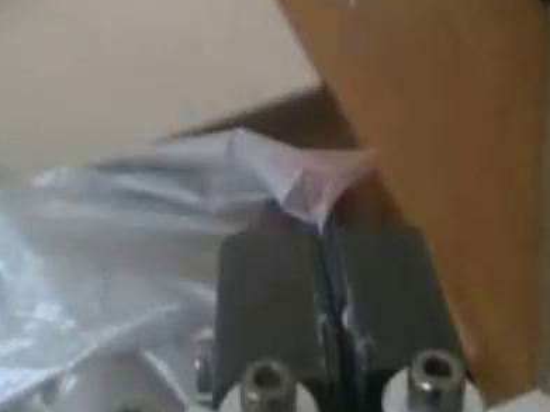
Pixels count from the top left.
**Question:** Find the depth of the surface at (476, 58). Report lengths in millimetres. Number only.
**Answer:** 488

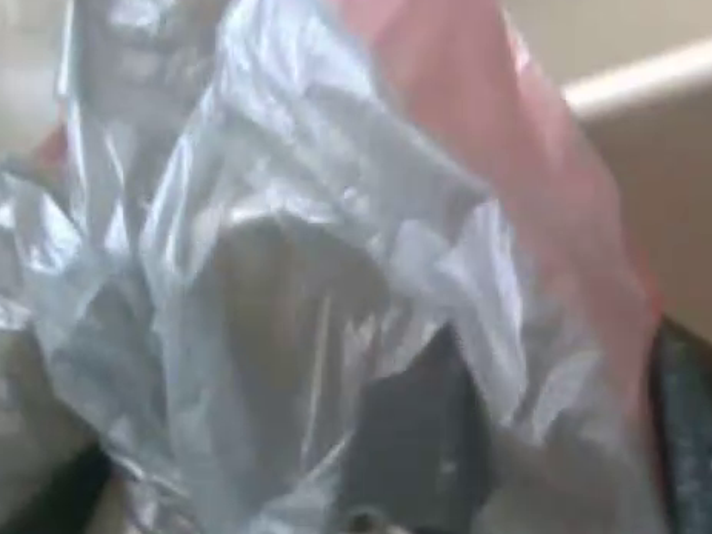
**Question:** Find the depth of the surface at (652, 31). Report lengths in millimetres. Number only.
**Answer:** 296

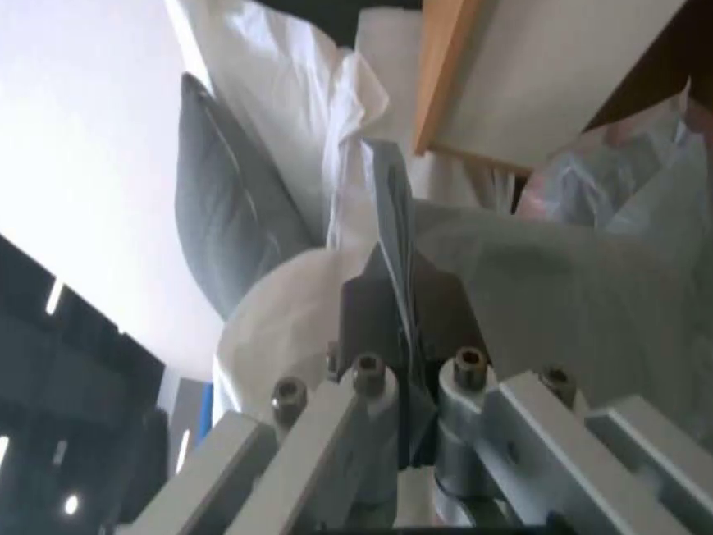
**Question:** Find the depth of the surface at (495, 95). Report lengths in millimetres. Number only.
**Answer:** 390

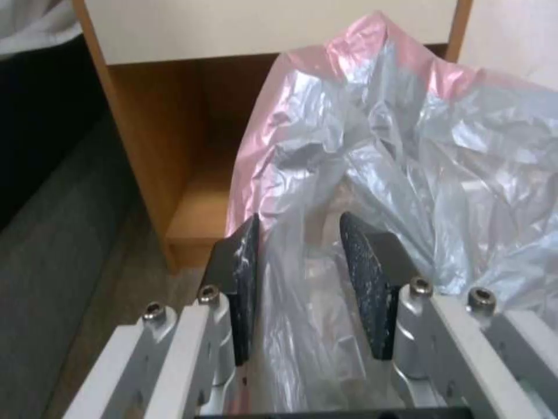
**Question:** Find the depth of the surface at (185, 238). Report lengths in millimetres. Number only.
**Answer:** 454

